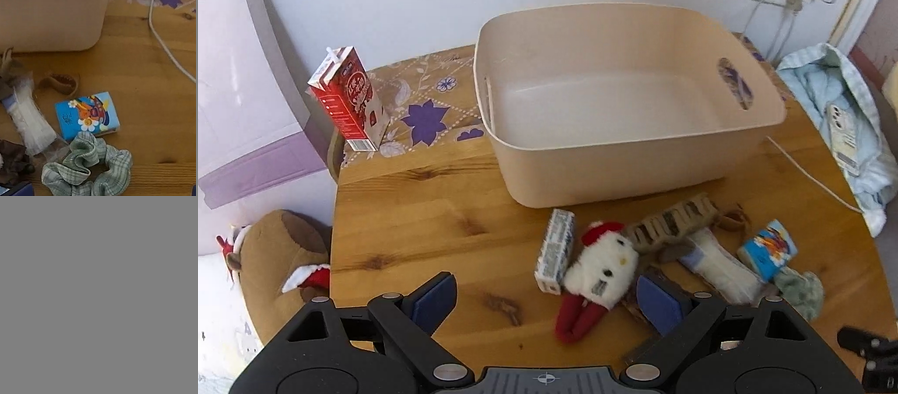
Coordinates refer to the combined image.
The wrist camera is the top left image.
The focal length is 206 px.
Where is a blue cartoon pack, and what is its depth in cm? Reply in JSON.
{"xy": [88, 116], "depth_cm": 22.7}
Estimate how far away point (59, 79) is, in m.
0.24
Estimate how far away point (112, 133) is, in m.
0.23
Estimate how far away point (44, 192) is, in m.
0.20
